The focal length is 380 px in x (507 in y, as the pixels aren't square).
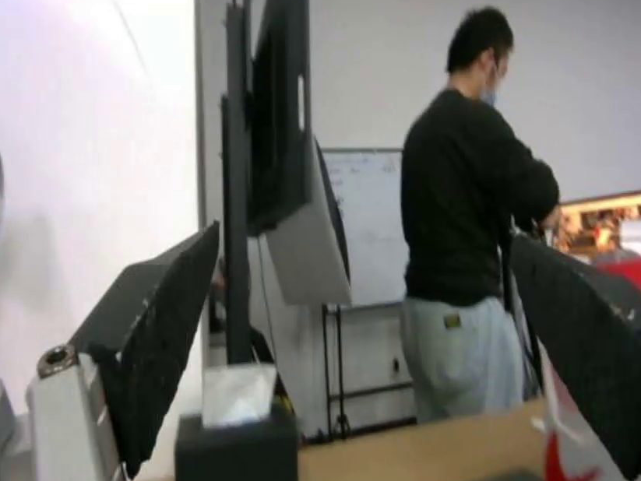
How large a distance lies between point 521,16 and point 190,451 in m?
3.927

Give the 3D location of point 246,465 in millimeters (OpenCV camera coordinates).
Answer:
(-120, 277, 617)

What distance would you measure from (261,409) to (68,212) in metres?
0.451

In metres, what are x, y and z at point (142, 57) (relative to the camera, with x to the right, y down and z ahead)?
(-0.352, -0.272, 0.766)

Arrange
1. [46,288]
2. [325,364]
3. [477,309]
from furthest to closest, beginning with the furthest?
[325,364]
[477,309]
[46,288]

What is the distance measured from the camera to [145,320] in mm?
89

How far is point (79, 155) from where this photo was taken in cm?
72.4

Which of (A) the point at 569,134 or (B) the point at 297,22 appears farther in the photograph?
(A) the point at 569,134

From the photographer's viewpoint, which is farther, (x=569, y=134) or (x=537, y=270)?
(x=569, y=134)

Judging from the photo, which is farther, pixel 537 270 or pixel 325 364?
pixel 325 364

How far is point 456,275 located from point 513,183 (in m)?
0.286

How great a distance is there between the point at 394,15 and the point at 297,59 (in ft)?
8.896

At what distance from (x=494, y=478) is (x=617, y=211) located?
1344 millimetres

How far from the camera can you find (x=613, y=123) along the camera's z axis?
355.0 cm

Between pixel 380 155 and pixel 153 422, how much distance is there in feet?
9.623

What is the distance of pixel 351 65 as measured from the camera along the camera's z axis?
3075mm

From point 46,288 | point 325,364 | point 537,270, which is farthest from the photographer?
point 325,364

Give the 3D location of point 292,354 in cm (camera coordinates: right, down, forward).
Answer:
(-21.9, 68.1, 301.4)

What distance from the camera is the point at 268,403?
69.5cm

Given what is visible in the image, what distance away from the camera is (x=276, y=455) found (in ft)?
2.071

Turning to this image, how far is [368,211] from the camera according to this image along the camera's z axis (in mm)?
2906

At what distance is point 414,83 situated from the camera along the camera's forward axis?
3164mm

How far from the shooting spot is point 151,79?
767 mm
